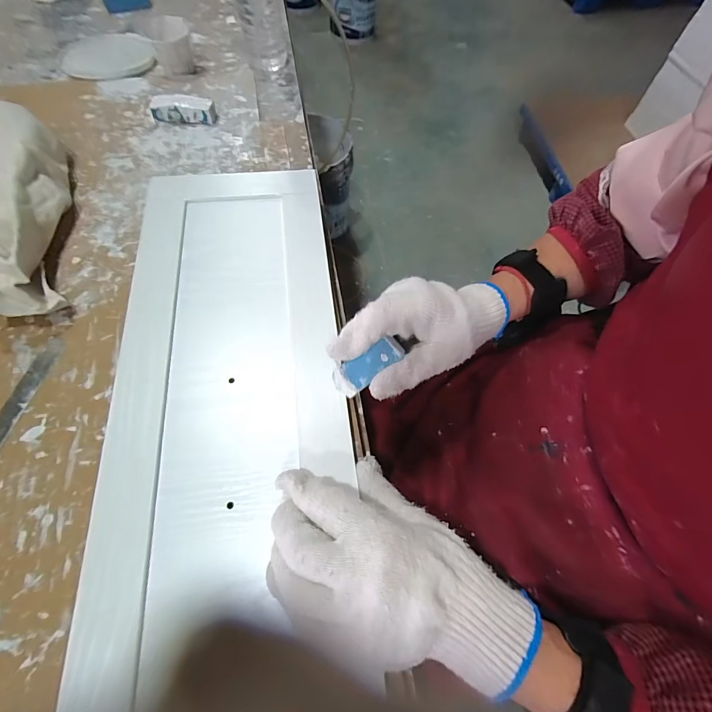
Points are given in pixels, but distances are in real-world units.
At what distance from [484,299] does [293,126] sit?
35.8 cm

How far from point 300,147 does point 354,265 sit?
0.922 meters

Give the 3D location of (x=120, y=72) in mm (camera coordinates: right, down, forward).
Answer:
(-319, -383, 489)

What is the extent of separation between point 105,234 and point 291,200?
0.625 feet

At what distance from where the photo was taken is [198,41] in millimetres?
552

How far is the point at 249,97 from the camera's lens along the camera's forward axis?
1.583 feet

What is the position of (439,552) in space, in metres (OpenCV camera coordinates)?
(0.048, 0.111, 0.205)

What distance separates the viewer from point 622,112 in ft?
5.239

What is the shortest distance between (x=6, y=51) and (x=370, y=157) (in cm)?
137.6

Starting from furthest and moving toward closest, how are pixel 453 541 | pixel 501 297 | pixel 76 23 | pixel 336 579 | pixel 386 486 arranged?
1. pixel 76 23
2. pixel 501 297
3. pixel 386 486
4. pixel 453 541
5. pixel 336 579

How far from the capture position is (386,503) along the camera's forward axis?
0.240 meters

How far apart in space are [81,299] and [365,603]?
1.127 feet

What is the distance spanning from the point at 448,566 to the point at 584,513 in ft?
0.359

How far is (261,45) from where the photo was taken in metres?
0.497

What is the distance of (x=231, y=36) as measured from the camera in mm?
563

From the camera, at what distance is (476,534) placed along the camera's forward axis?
29.3 centimetres

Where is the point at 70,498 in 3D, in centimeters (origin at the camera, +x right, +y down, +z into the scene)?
(-20.2, 10.1, 25.6)

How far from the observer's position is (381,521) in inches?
8.15

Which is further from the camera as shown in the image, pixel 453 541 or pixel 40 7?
pixel 40 7

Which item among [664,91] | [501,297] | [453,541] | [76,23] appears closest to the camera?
[453,541]

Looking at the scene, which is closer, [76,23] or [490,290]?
[490,290]

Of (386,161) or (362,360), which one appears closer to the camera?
(362,360)

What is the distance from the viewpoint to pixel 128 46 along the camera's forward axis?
0.525 m
